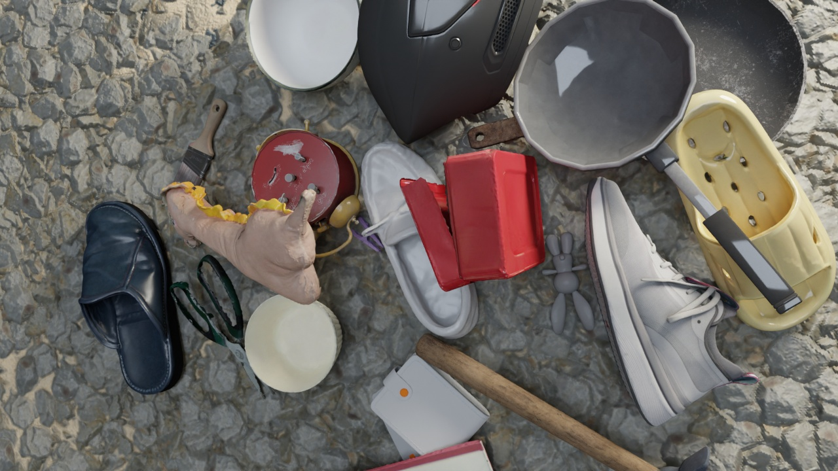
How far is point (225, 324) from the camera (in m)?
0.732
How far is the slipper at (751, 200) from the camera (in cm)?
58.5
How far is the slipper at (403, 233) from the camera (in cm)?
69.6
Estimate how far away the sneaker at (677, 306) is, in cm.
61.9
